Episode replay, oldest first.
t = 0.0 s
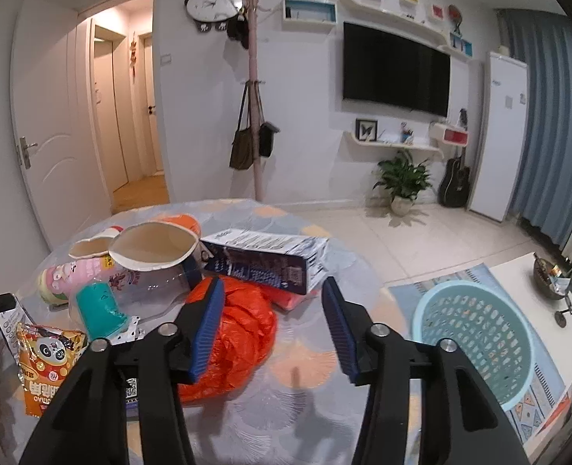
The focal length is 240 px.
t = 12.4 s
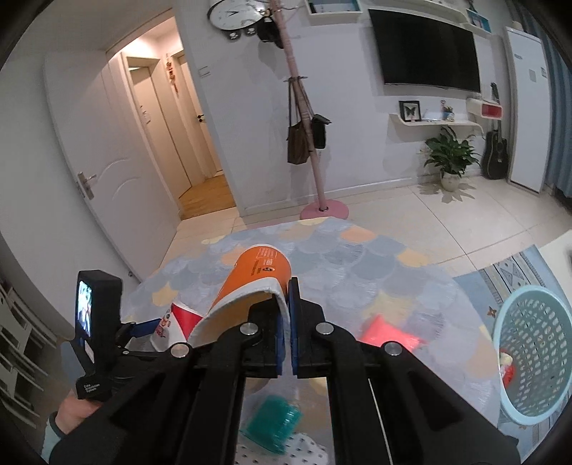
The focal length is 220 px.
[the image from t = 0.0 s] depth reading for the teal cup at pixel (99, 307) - 15.0 cm
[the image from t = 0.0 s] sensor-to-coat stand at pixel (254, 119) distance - 131.8 cm
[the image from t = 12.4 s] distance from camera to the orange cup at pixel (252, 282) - 10.8 cm
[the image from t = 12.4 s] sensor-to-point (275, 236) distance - 36.7 cm
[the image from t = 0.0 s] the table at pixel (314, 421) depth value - 14.0 cm
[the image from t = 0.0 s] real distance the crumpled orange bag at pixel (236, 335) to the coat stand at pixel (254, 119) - 138.4 cm
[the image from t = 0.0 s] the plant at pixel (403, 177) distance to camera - 171.6 cm
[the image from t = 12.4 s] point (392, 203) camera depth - 157.6 cm
